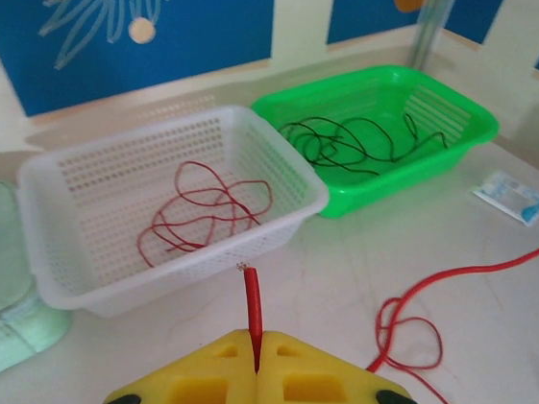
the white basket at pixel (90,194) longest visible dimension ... 35.0 cm
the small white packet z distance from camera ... 61.8 cm
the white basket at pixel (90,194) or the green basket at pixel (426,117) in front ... the white basket
